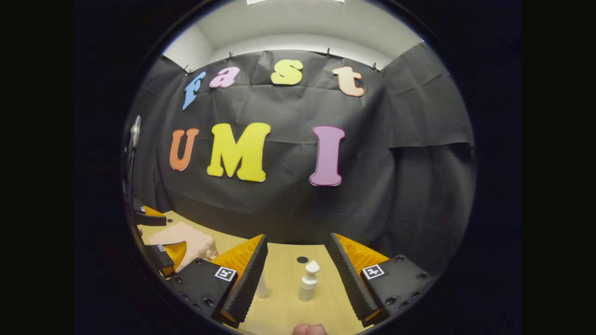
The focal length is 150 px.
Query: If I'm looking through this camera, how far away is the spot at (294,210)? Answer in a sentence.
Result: From where the picture was taken, the spot at (294,210) is about 76.1 centimeters away.
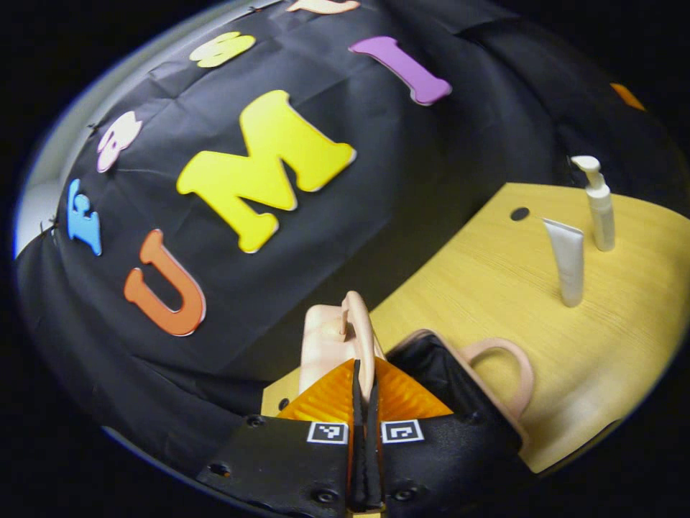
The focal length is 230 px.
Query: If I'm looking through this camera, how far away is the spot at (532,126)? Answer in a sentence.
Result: From where the picture was taken, the spot at (532,126) is about 43.6 centimeters away.
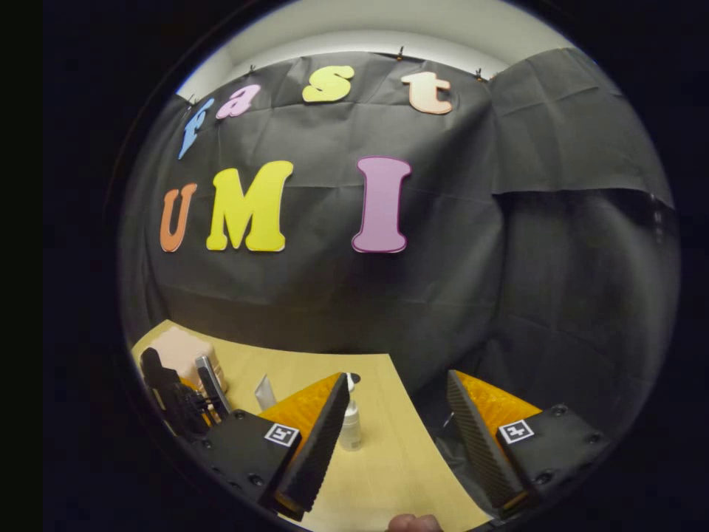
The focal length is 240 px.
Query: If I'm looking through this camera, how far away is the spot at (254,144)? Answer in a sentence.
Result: From where the picture was taken, the spot at (254,144) is about 70.1 centimeters away.
